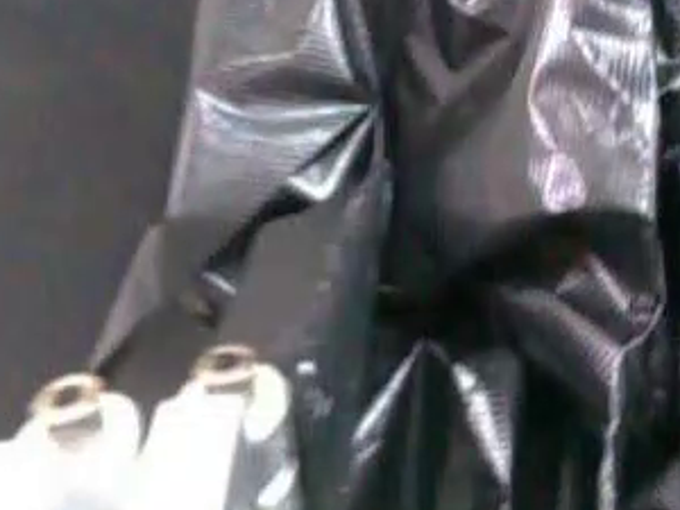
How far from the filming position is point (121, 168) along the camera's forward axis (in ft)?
0.539

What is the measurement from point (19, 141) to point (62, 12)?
0.023m

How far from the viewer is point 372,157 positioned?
0.124 m

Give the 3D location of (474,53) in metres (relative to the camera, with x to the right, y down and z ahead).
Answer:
(0.022, -0.025, 0.118)

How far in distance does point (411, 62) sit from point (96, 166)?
7.4 cm

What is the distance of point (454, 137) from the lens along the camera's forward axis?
0.392 feet

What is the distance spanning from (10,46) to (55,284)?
3.8 cm

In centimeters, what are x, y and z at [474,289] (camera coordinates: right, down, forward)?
(2.2, 0.4, 11.5)

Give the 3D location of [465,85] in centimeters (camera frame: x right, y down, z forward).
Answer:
(2.1, -2.1, 11.9)

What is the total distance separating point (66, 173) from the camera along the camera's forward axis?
0.165 m

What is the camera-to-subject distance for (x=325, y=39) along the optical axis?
122mm

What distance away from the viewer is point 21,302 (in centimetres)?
17.2

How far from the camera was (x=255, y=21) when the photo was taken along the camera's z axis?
12.5 cm

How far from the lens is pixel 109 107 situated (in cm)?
16.2

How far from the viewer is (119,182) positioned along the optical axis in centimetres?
16.5
